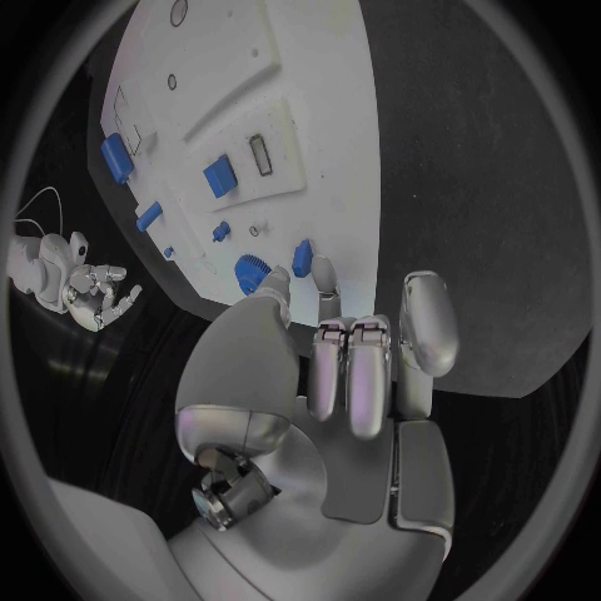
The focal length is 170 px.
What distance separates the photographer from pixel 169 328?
85.1 centimetres

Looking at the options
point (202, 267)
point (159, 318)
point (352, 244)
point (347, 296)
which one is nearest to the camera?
point (352, 244)

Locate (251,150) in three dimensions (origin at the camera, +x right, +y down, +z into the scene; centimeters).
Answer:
(-3.7, -8.6, 10.0)

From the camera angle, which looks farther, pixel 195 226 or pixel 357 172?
pixel 195 226

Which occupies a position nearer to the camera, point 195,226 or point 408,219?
point 408,219

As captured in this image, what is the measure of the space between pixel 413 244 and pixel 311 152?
95 mm

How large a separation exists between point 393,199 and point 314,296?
12.3cm

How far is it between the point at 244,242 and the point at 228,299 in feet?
0.480

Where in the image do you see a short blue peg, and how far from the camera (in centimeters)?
[301,259], 14.4 centimeters

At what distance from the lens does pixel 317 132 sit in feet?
0.284

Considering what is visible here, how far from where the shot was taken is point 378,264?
14.1cm

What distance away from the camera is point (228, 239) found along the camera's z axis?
0.187 m

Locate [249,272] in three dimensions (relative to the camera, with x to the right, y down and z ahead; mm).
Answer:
(-62, -27, 190)

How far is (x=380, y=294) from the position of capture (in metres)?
0.164

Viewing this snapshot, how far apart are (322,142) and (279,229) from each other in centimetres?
7.7

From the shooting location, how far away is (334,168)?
3.92 inches

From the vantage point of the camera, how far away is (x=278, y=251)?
172mm

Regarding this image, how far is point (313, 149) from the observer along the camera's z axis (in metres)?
0.095

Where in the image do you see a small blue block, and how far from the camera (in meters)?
(219, 173), 0.105 meters

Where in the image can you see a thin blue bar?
(149, 217)
